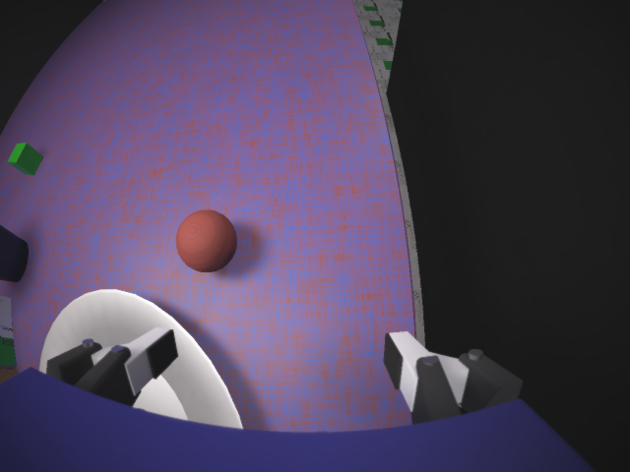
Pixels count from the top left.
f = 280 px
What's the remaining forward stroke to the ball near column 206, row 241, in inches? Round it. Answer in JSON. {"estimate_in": 3}
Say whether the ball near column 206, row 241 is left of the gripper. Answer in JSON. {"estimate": true}
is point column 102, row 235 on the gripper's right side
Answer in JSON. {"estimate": false}
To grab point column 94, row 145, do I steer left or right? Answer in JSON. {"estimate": "left"}
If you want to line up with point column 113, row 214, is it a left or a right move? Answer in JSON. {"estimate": "left"}
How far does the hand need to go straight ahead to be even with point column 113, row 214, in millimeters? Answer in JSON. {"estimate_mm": 140}
